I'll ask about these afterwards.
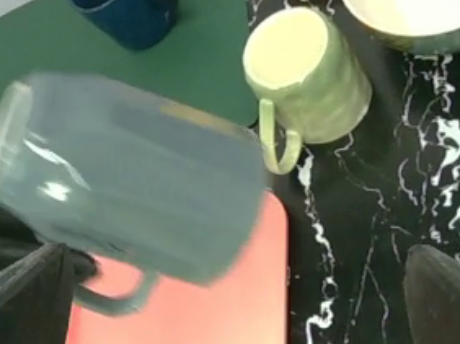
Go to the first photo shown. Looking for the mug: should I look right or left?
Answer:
Right.
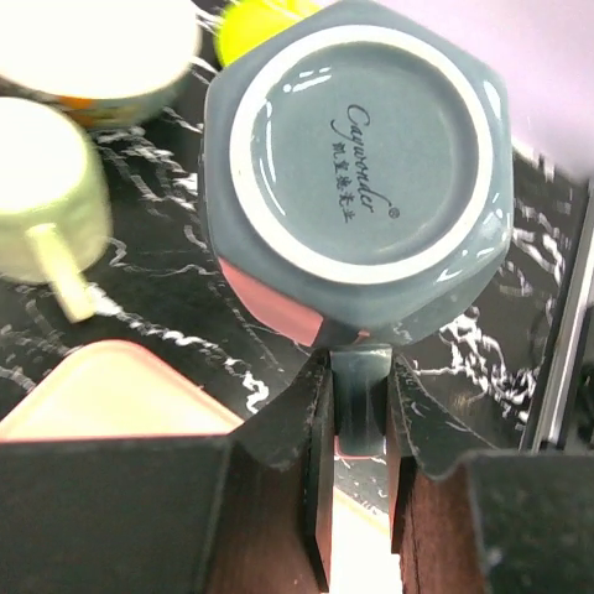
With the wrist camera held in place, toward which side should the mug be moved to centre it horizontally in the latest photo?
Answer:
Right.
